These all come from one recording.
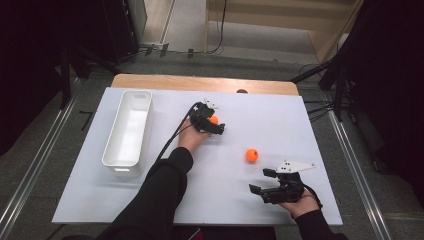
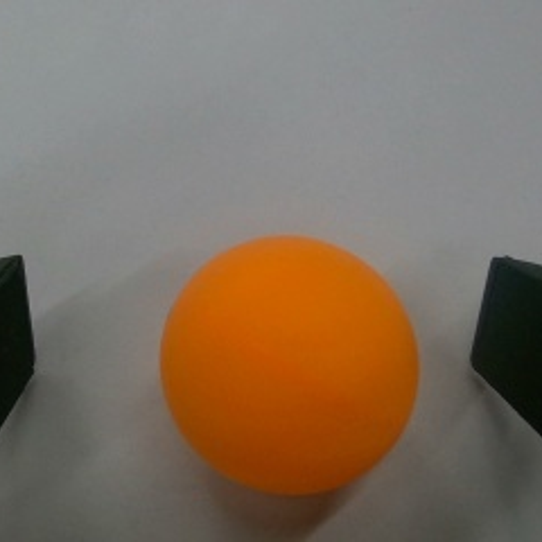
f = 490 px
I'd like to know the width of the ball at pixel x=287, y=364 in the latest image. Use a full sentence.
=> From the image, the width of the ball at pixel x=287, y=364 in the latest image is estimated at 0.039 m.
